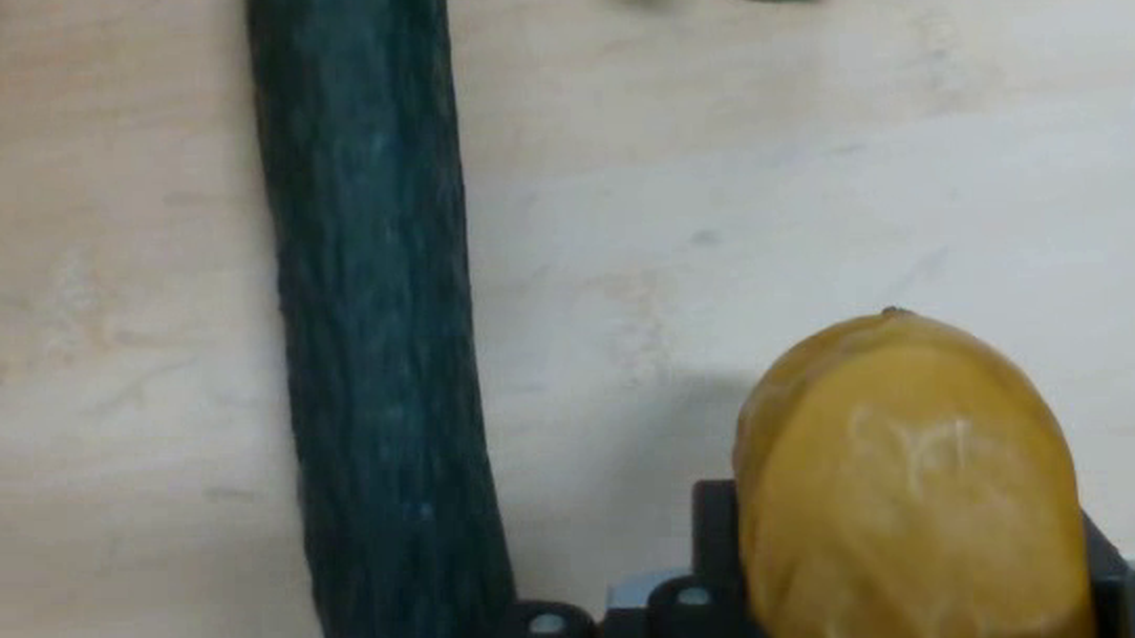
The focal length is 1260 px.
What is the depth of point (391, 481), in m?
0.22
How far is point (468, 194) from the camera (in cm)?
26.1
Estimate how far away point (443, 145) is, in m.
0.24
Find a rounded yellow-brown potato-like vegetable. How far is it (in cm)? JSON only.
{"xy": [915, 540], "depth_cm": 14.9}
